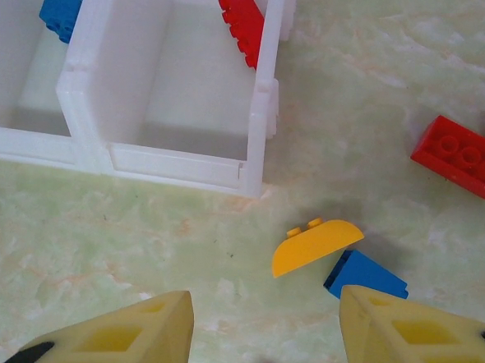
| side shift to align with the yellow lego seen at (324,238) | right: 40 mm |
| forward fingertip travel left to the yellow lego seen at (324,238) | 103 mm |
| the red lego seen at (463,156) forward distance from tips along the approach axis | 141 mm |
| the red lego seen at (463,156) left/right from fingers | right: 142 mm |
